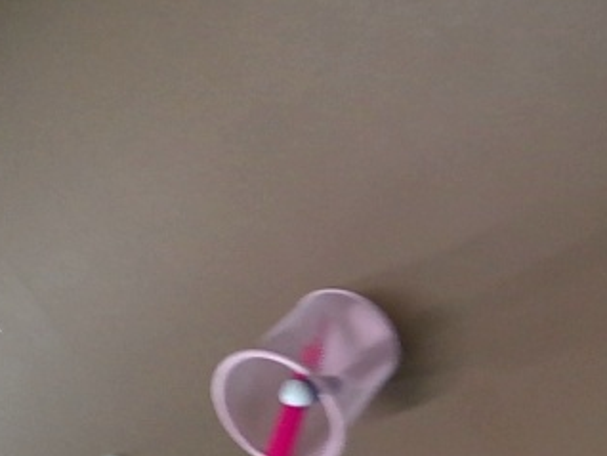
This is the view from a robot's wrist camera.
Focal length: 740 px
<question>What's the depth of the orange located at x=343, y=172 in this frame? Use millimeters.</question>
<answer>Not visible</answer>
<question>Which is nearer in depth, point x=111, y=403 or the holder located at x=308, y=378?</question>
<answer>holder located at x=308, y=378</answer>
<question>Give the depth of the magenta pen located at x=283, y=435 relative to the camera. Use millimeters.</question>
<answer>461</answer>
<question>What's the distance to point x=146, y=269 from the camera position? Use millimeters.</question>
<answer>608</answer>
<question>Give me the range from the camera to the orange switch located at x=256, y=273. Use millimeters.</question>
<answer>No orange switch visible</answer>
